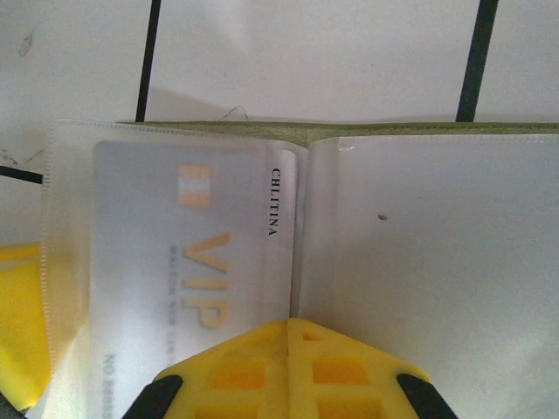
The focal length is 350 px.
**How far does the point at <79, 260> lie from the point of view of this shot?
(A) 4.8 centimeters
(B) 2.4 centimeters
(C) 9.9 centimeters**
C

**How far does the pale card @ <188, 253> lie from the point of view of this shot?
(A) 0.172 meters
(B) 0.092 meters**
B

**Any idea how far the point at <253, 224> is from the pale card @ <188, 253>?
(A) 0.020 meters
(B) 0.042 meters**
A

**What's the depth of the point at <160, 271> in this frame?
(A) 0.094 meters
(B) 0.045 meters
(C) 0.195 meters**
A

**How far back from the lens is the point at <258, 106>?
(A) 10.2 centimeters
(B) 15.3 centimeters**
A

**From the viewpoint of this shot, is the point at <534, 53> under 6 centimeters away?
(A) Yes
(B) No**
B

